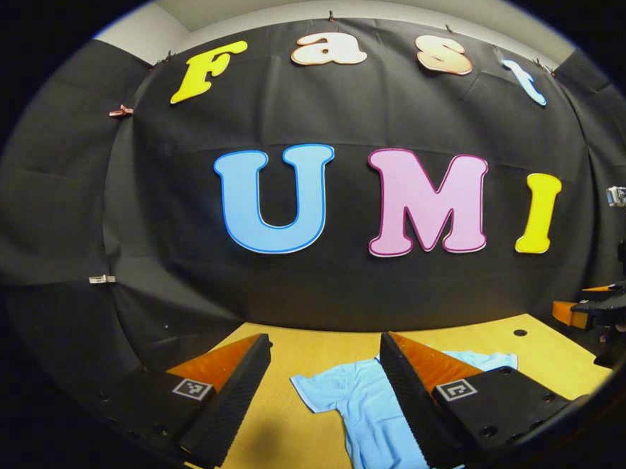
### How far from the camera would you say the point at [356, 232] is in centimetres? Just the number.
58

### Hey, which is nearer the camera, the point at [379, 204] or the point at [262, 292]?
point at [379, 204]

### is the camera less than 40 cm away from the point at [387, 111]
no

